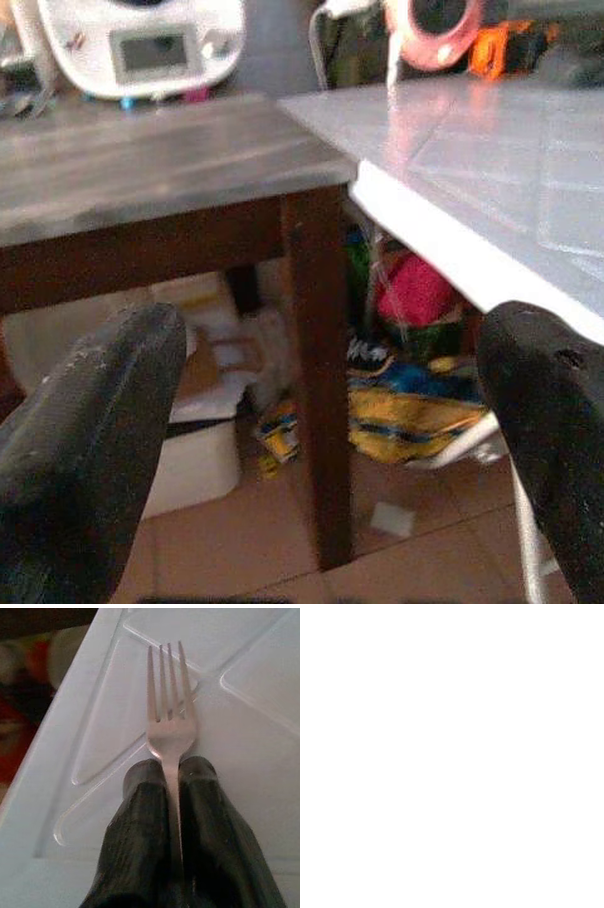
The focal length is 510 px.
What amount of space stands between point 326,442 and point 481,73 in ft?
1.87

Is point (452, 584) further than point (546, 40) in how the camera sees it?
Yes

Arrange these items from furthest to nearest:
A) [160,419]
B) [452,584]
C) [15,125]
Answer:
[452,584] > [15,125] > [160,419]

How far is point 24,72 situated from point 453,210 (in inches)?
31.67

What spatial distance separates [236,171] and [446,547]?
0.75m

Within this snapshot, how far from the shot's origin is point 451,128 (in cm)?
51.7

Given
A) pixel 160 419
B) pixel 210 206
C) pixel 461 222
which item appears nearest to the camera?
pixel 160 419

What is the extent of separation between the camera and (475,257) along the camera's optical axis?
0.30m

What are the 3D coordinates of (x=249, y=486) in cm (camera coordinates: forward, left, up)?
(100.7, 10.4, -36.9)

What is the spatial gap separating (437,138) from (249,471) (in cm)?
78.1

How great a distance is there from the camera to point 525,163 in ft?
1.35

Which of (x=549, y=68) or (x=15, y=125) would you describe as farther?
(x=15, y=125)

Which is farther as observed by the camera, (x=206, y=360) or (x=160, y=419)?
(x=206, y=360)

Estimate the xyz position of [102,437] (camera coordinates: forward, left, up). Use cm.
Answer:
(6.3, 2.5, -1.7)

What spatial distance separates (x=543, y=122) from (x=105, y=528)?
0.56 metres

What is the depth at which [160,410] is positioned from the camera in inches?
3.44

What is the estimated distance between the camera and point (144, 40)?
2.396 feet

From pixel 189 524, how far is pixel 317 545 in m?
0.26

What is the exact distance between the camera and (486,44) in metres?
0.71

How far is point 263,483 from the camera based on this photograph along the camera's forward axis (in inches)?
39.75

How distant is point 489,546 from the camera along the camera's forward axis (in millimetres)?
862

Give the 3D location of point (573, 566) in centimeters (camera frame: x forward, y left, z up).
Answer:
(7.0, -3.8, -3.7)

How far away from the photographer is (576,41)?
0.64 m
